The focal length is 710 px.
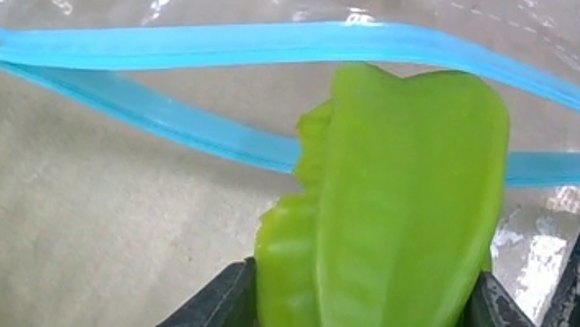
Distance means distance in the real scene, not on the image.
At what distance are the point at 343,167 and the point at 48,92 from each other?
0.505 feet

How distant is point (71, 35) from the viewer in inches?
8.27

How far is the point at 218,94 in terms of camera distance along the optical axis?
260 millimetres

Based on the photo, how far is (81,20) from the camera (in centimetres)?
26.5

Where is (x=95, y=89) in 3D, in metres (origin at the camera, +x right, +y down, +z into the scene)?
(-0.057, -0.023, 0.225)

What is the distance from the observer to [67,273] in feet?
0.796

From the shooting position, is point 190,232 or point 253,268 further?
point 190,232

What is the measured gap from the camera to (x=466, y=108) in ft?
0.482

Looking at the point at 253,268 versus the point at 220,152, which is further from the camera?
the point at 220,152

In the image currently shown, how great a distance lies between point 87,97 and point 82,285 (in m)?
0.062

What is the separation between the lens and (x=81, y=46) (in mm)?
206

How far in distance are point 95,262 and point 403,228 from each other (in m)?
0.142

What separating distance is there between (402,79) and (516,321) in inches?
2.71

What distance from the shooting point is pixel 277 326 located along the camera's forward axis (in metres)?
0.131

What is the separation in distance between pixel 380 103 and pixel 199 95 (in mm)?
122

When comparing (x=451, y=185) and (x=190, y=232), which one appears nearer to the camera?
(x=451, y=185)

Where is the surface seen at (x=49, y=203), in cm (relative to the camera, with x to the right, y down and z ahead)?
(-7.8, 1.3, 24.8)

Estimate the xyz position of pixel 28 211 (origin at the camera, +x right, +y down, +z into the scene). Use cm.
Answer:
(-8.4, 1.6, 24.8)

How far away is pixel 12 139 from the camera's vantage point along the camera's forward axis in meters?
0.254

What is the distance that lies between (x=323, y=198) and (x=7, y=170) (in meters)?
0.152

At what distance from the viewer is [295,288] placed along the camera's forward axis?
13.2cm
